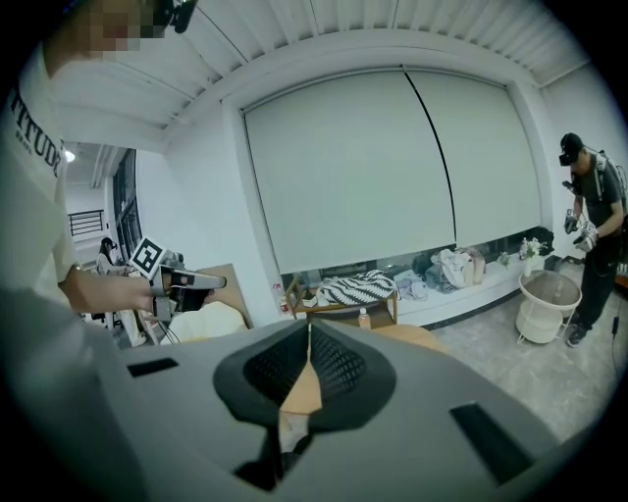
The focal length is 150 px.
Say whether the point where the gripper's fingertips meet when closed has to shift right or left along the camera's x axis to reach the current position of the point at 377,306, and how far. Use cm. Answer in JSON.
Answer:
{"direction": "right", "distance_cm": 54.0}

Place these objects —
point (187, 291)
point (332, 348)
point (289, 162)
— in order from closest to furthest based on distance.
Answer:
point (332, 348)
point (187, 291)
point (289, 162)

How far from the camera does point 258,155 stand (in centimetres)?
128.2

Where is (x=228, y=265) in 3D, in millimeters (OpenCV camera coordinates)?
(-837, 158, 1392)

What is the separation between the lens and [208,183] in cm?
126.1

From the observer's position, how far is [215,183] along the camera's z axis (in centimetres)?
124.1

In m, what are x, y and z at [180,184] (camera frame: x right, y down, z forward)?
(-1.568, -0.781, 1.359)

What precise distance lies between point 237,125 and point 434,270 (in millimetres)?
2396

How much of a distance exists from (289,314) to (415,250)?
1.32 metres

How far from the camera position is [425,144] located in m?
0.94

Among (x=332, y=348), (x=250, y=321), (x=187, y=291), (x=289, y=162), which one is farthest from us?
(x=250, y=321)

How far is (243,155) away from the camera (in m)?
1.22

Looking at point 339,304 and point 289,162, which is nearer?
point 339,304

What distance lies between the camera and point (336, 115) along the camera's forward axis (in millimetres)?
1052

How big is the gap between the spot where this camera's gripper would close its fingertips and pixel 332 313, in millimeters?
1213

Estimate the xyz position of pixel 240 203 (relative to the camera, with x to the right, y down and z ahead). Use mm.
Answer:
(-618, -410, 1216)

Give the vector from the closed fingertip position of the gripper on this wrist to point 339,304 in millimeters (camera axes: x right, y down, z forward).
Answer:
(181, 285, 770)

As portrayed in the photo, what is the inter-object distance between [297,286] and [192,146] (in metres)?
1.92

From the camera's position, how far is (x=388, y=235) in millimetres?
1199

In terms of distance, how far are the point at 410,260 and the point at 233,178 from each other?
6.902ft

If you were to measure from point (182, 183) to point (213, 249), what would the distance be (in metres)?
0.93

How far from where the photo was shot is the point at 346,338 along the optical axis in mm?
76

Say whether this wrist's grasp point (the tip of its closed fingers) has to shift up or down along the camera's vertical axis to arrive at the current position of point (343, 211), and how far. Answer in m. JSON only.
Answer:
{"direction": "up", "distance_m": 0.384}

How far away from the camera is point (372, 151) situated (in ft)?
3.51

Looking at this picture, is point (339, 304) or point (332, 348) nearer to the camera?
point (332, 348)

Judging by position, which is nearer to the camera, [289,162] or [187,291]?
[187,291]

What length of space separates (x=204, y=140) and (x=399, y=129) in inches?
75.70
